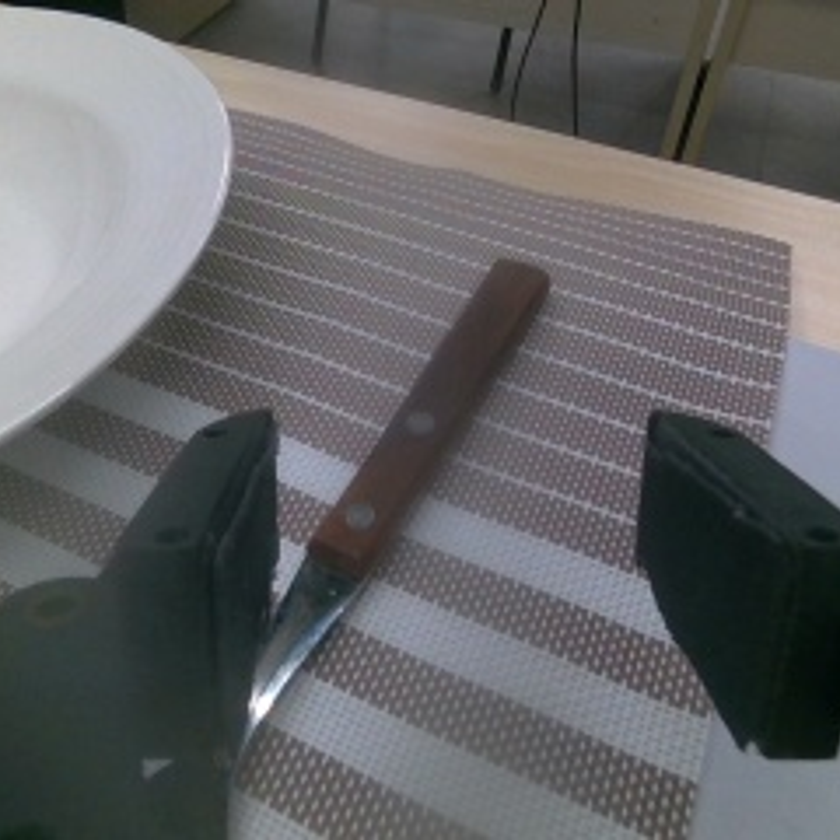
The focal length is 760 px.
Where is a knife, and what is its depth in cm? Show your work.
Position in the image: (351, 533)
Opposite edges: (351, 481), (401, 513)
Span in pixels = √((401 - 351)² + (513 - 481)²) = 59 px
Actual span ≈ 1.2 cm
Distance = focal length × actual span / span in pixels = 760 × 1.2 / 59 = 15.5 cm
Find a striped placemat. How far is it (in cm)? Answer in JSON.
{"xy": [491, 712], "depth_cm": 13.3}
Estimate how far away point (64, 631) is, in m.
0.06
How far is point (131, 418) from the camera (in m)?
0.18
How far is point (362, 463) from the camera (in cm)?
16.8
